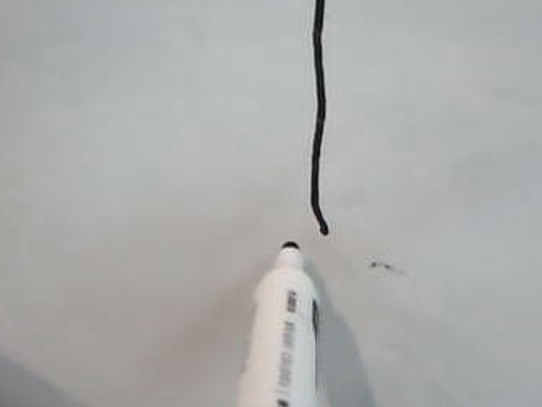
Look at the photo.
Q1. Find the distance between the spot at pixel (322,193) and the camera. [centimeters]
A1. 18.6 cm.

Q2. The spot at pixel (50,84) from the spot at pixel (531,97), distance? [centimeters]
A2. 15.8 cm.

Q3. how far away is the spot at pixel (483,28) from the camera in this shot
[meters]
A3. 0.139 m.

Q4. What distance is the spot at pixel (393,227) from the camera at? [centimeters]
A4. 17.6 cm.

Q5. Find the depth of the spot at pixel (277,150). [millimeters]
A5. 189 mm.

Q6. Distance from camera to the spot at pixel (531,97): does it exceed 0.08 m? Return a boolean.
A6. True

